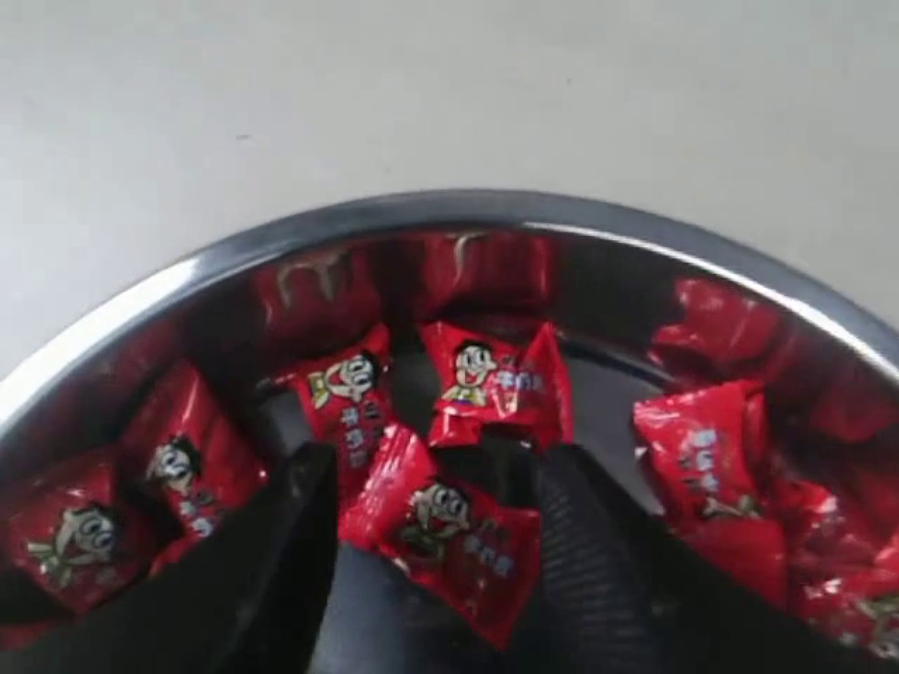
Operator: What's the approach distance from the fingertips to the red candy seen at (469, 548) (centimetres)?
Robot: Around 1.3cm to go.
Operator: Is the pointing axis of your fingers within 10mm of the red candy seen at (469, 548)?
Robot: no
